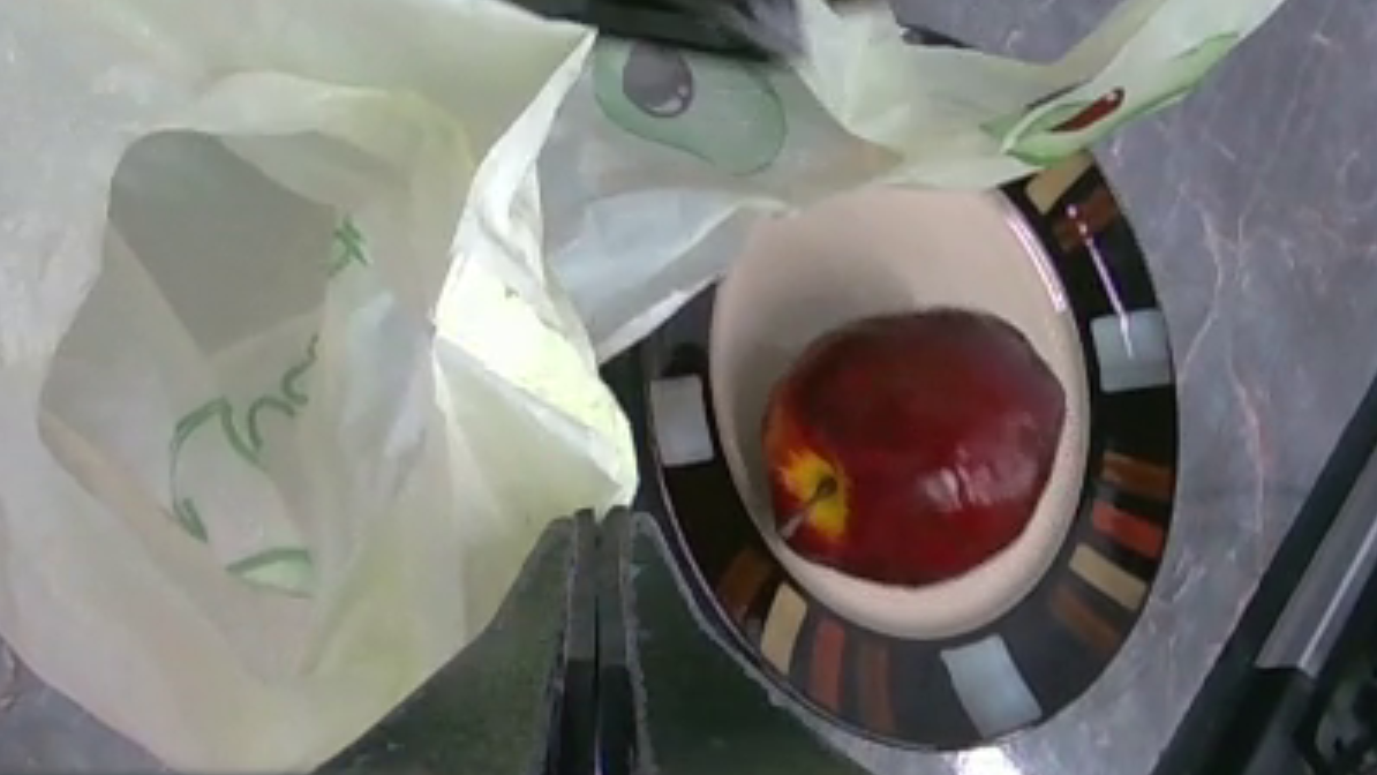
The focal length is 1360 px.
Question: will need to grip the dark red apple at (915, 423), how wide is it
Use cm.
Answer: 7.8 cm

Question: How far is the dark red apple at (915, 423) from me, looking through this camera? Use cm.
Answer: 34.6 cm

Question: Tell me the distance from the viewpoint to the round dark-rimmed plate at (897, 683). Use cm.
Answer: 39.5 cm

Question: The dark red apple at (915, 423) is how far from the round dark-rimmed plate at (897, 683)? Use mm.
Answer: 92 mm

